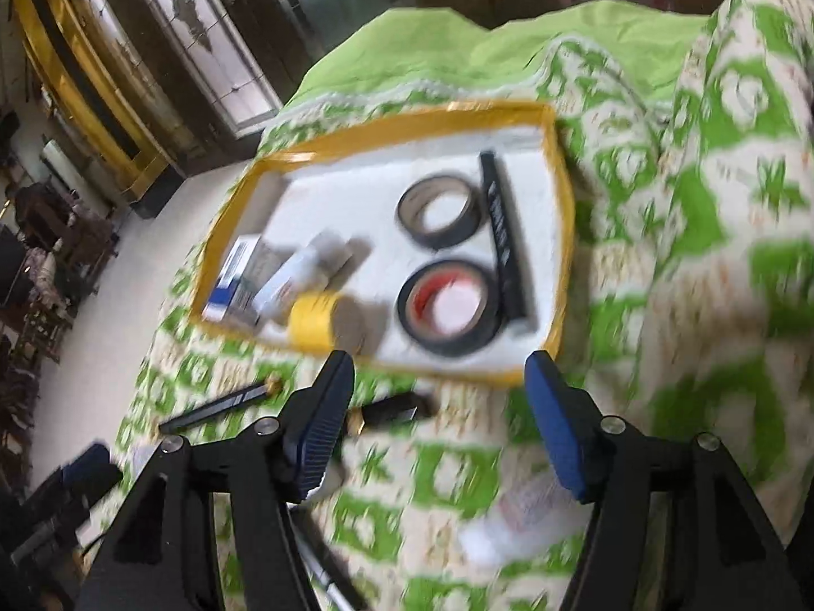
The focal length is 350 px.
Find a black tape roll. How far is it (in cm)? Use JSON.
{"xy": [440, 274], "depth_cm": 20.8}
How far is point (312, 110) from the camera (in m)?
0.33
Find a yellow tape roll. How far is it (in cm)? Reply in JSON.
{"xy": [327, 320], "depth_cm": 18.4}
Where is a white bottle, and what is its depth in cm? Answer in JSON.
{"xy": [533, 515], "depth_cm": 11.1}
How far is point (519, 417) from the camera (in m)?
0.16
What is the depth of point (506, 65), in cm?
32.9
